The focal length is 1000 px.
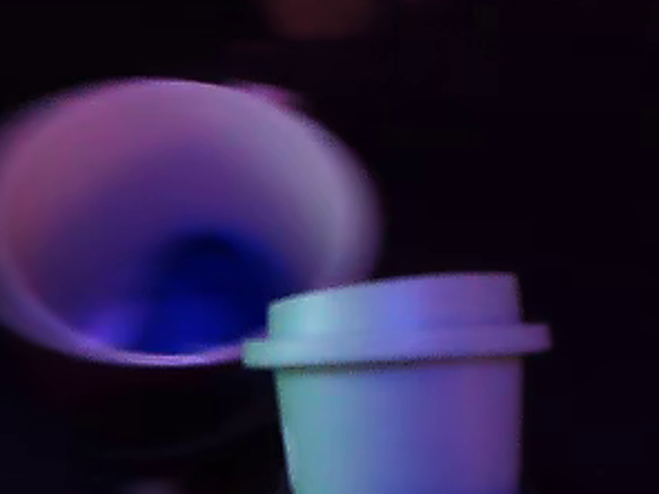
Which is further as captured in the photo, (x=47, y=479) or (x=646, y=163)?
(x=646, y=163)

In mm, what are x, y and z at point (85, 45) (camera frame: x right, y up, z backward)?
(-86, 71, -358)

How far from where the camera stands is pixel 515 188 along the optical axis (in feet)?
1.081

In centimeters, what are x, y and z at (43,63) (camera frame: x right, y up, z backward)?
(-9.8, 6.3, -35.0)

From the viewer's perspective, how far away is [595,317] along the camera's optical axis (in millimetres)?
298

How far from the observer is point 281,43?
37.0 centimetres

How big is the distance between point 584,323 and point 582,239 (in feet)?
0.111

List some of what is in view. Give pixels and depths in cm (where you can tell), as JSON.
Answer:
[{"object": "pale capsule", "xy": [401, 430]}, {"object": "blue capsule", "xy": [192, 294], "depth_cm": 26.0}, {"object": "cup", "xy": [92, 221], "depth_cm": 24.9}]

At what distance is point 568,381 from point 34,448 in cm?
14.5

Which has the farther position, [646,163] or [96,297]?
[646,163]

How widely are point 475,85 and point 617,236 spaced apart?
0.079m

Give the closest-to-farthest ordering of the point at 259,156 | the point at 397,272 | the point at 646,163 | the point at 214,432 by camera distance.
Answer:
the point at 214,432, the point at 259,156, the point at 397,272, the point at 646,163

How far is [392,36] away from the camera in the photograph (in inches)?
14.74

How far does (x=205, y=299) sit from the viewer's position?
259 millimetres

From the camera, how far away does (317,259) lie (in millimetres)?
221

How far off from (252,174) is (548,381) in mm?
105

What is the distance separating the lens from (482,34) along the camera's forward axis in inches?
14.87

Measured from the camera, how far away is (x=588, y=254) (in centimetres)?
31.3
